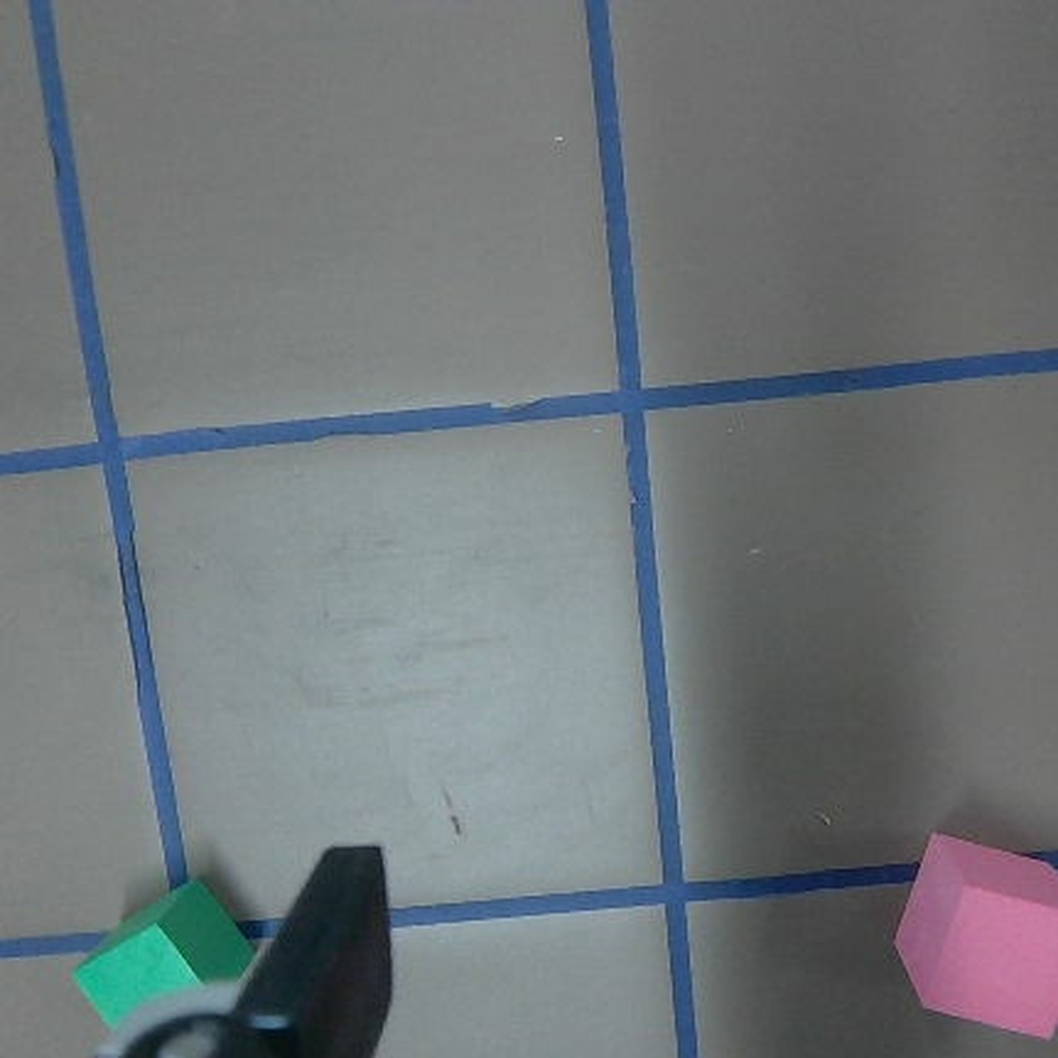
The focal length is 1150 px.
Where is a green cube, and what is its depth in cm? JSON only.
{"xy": [160, 956], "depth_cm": 51.1}
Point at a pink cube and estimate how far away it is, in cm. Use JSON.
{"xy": [990, 934], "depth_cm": 49.2}
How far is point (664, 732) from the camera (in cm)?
54.4
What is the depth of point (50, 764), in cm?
54.6
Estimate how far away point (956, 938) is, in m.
0.49
